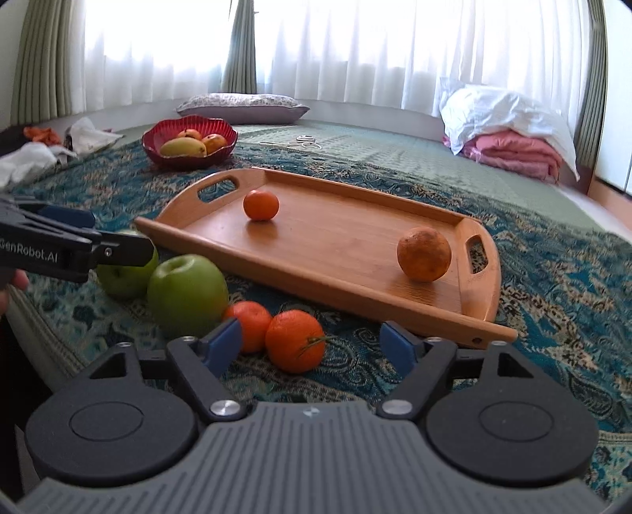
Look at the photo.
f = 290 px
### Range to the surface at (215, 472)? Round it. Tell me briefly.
The surface at (215, 472) appears at a camera distance of 4 cm.

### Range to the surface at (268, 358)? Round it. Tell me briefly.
The surface at (268, 358) appears at a camera distance of 18 cm.

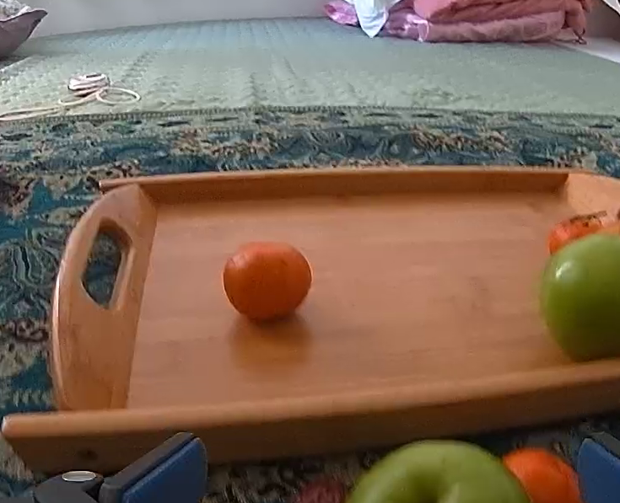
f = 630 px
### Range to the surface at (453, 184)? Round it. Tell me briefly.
The surface at (453, 184) appears at a camera distance of 46 cm.

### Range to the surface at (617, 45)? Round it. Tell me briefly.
The surface at (617, 45) appears at a camera distance of 156 cm.

